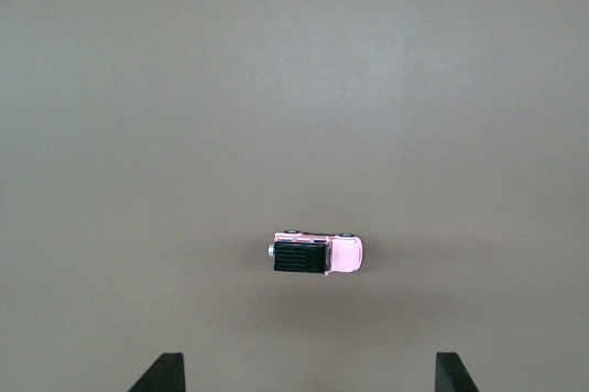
[request] am I lined up on the pink jeep toy at x=316, y=254 to within 2.4 cm
Write 1 for yes and 0 for no.
[reply] 0
[request] What is the distance between the camera and the pink jeep toy at x=316, y=254? (Unit: cm)
[reply] 58.0 cm
